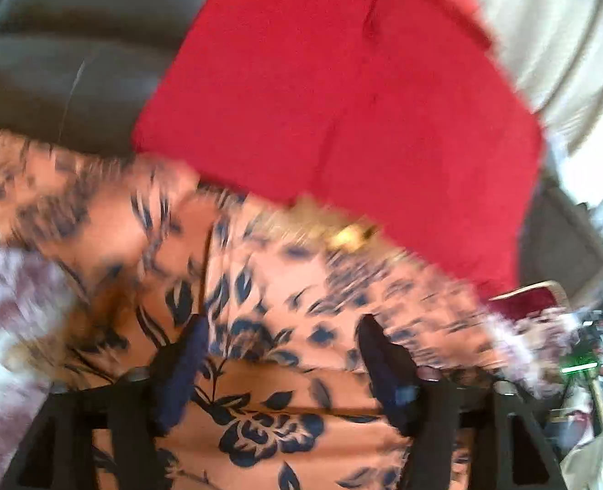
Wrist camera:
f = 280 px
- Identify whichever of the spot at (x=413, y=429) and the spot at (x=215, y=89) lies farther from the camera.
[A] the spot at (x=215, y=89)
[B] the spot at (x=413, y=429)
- [A] the spot at (x=215, y=89)
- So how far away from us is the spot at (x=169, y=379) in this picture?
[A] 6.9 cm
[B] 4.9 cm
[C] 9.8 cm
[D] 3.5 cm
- [A] 6.9 cm
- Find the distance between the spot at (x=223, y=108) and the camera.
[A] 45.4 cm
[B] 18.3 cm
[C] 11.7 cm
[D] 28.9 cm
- [D] 28.9 cm
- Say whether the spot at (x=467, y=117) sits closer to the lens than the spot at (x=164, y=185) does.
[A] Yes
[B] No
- [B] No
